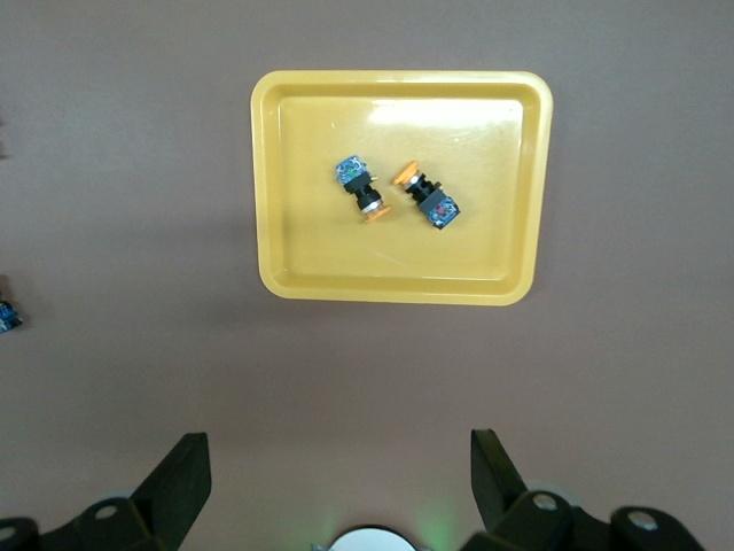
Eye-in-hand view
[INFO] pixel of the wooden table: can't see any wooden table
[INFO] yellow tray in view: YES
